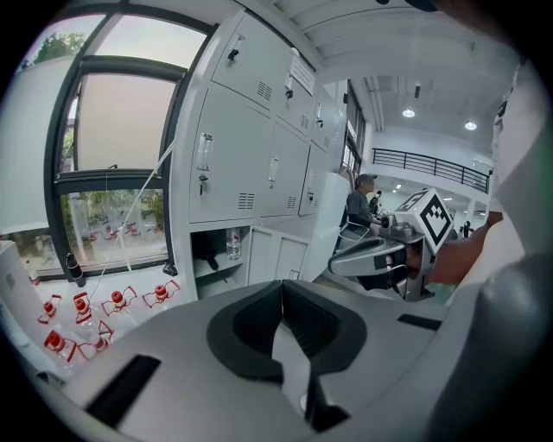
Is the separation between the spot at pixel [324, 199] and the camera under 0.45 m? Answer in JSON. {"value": false}
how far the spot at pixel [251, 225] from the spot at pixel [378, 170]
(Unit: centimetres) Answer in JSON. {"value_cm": 664.6}
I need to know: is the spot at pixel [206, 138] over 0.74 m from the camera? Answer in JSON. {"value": false}
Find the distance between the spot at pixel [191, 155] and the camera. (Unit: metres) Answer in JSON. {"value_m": 0.315}
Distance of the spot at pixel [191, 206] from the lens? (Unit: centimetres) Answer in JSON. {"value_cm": 35.9}
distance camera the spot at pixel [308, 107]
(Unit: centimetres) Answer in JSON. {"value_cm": 60.7}
